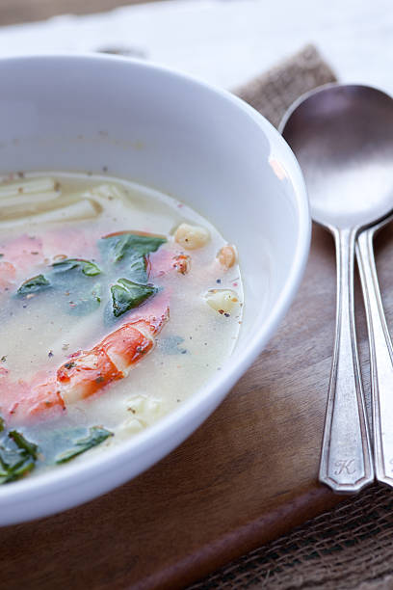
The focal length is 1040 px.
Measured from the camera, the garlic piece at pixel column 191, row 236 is 42 centimeters away.
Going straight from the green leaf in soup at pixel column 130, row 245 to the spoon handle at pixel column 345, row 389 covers 11 centimeters.
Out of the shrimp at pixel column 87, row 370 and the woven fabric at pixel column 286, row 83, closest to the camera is the shrimp.
